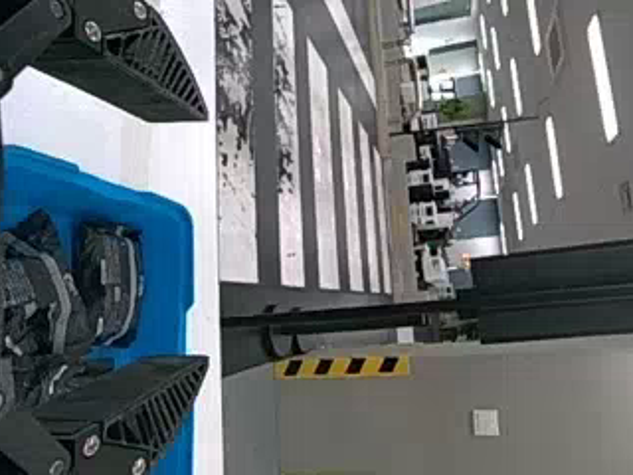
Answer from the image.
What's the depth to the point at column 564, row 420? No need to be exact.
Answer: Roughly 2.0 meters from the viewpoint.
Estimate the real-world distance between the point at column 602, row 119 and the point at column 533, row 133. No need to be exact.
Answer: They're about 3.1 meters apart.
Of the point at column 602, row 119 and the point at column 568, row 218, which sits deeper in the scene?
Answer: That would be the point at column 568, row 218.
From where this photo was taken, how far away is the point at column 386, row 121? No need to be exact.
Answer: The point at column 386, row 121 sits about 7.1 meters away.
